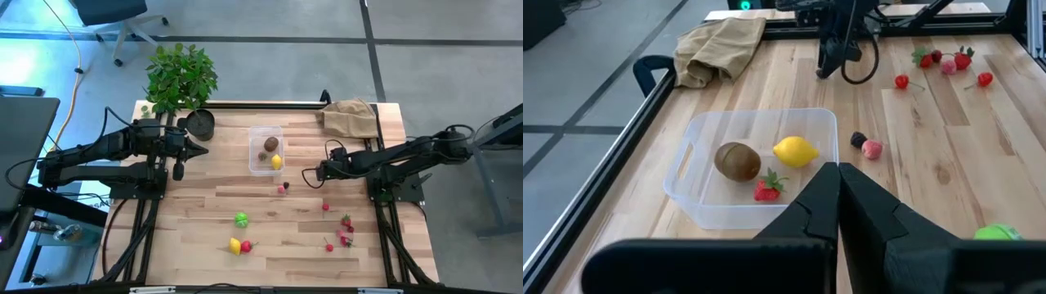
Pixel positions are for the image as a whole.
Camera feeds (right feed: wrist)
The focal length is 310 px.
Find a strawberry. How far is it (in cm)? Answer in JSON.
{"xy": [767, 188], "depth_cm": 41.5}
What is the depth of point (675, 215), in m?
0.40
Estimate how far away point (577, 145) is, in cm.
175.6
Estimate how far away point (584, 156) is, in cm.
168.7
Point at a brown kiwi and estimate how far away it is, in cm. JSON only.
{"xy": [738, 160], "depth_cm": 40.5}
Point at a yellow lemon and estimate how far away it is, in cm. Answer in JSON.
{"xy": [796, 150], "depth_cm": 42.7}
